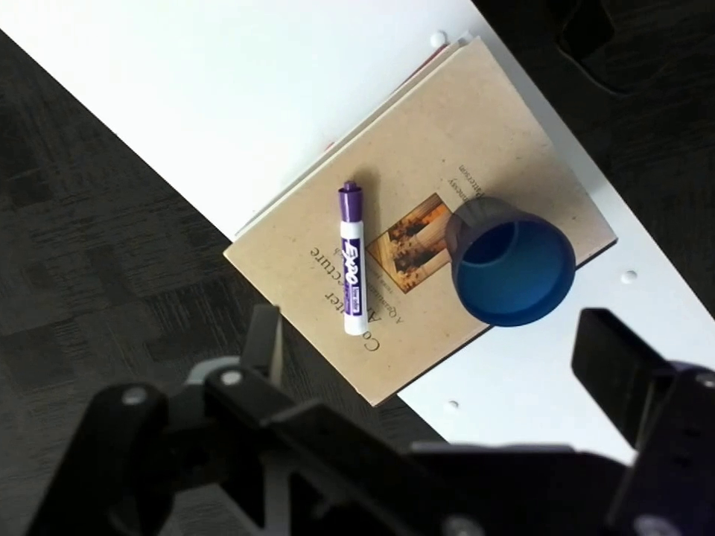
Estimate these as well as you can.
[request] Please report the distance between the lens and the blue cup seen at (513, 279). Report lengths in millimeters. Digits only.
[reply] 406
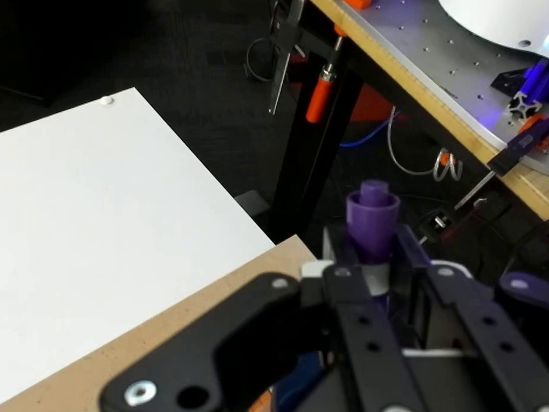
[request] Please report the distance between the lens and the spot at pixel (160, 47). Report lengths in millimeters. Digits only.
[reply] 1567
